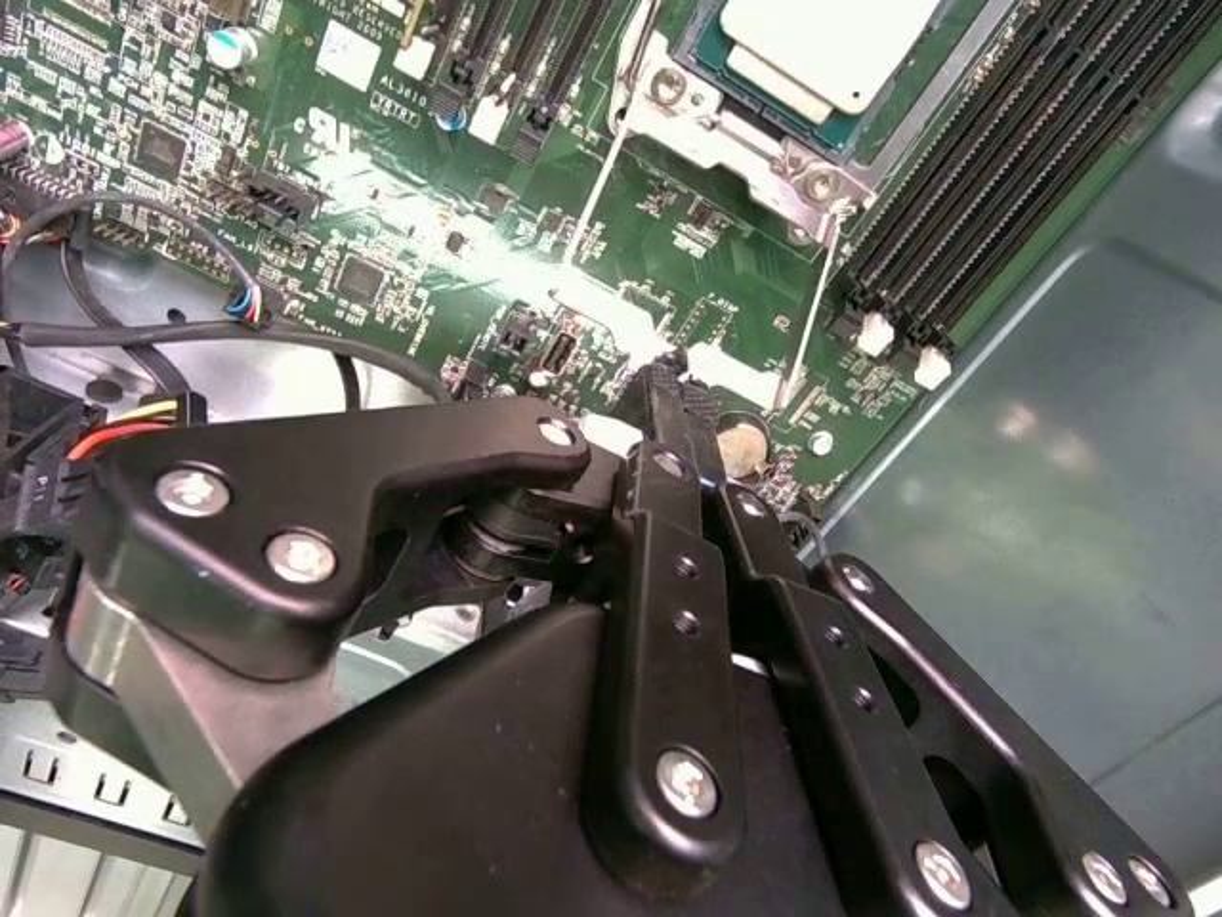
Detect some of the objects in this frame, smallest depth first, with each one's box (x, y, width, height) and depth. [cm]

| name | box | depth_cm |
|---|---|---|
| black cable | [0, 191, 258, 182] | 19.5 |
| green motherboard | [0, 0, 1218, 506] | 19.9 |
| black cable | [59, 243, 132, 151] | 20.8 |
| black cable | [0, 319, 453, 82] | 21.3 |
| black cable | [334, 353, 27, 58] | 23.1 |

